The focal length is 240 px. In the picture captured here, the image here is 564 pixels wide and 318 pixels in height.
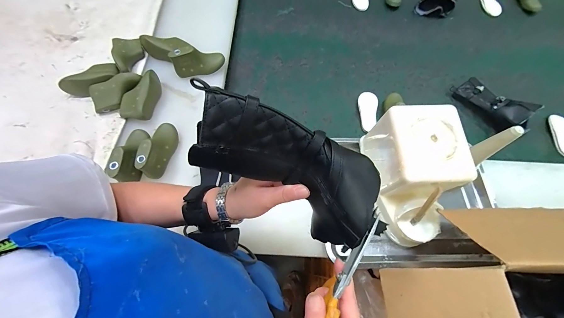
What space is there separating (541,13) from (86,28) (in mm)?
1571

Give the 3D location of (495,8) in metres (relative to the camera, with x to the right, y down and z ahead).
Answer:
(0.795, -0.560, 0.909)

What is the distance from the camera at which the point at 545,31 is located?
888 millimetres

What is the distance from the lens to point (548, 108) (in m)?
0.742

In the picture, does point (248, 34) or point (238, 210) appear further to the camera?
point (248, 34)

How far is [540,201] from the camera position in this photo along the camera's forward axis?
0.559 meters

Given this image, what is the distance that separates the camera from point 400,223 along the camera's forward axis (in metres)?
0.492

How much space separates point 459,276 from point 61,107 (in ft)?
2.966

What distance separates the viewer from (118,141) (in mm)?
581

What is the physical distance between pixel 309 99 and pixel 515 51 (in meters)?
0.748

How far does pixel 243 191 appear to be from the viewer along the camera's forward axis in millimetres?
283

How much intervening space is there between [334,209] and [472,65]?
885mm

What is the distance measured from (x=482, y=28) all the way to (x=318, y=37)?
1.979ft

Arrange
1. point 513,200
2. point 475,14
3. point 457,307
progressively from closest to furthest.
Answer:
point 457,307 < point 513,200 < point 475,14

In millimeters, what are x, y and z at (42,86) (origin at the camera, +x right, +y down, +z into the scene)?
(-635, -193, 648)

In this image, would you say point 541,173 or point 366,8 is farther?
point 366,8

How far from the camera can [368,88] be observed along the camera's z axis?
0.751m

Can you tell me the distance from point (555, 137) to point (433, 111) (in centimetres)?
56.3

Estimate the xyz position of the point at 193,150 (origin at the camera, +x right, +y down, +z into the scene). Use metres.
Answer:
(-0.081, -0.008, 0.223)

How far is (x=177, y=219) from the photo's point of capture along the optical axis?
32.5 cm

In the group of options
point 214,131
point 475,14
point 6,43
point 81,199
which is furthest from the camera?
point 475,14

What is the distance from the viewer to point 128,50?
66.8cm

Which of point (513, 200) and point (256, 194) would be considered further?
point (513, 200)
